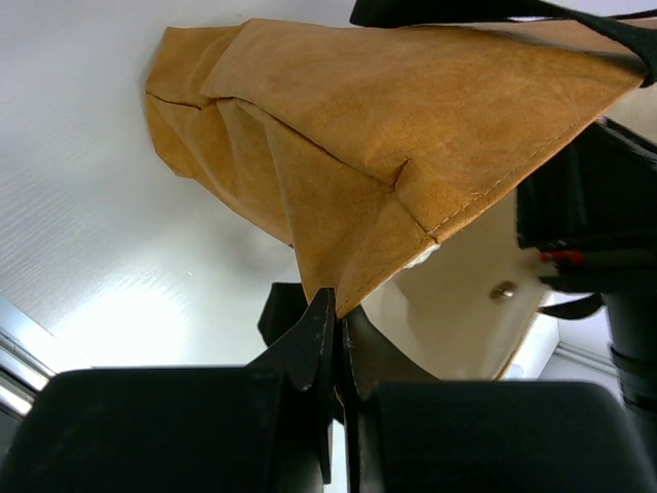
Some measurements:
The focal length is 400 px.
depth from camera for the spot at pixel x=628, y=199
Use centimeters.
The range from the camera to the spot at pixel x=628, y=199 is 16.7 centimeters.
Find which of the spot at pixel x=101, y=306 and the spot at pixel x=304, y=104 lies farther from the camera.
Comparing the spot at pixel x=101, y=306 with the spot at pixel x=304, y=104, the object at greater depth is the spot at pixel x=101, y=306.
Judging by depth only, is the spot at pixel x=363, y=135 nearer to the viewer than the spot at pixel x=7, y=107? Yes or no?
yes
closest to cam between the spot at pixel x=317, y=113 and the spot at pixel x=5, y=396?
When the spot at pixel x=317, y=113 and the spot at pixel x=5, y=396 are compared by distance to the camera, the closer is the spot at pixel x=317, y=113.
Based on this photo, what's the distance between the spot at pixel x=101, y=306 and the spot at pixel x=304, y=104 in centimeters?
A string stretched from the spot at pixel x=101, y=306 to the spot at pixel x=304, y=104 would measure 23.5 centimeters.
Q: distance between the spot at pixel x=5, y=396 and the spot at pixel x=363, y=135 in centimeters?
The Euclidean distance from the spot at pixel x=5, y=396 to the spot at pixel x=363, y=135 measures 30.1 centimeters.
